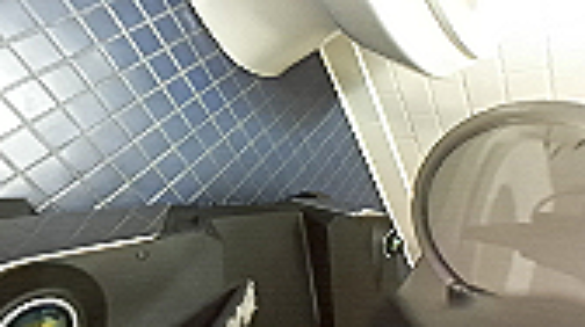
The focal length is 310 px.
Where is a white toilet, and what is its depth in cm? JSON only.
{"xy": [426, 33], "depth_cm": 40.0}
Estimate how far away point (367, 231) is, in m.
0.564
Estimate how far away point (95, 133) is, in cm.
48.5
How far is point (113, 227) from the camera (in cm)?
34.3
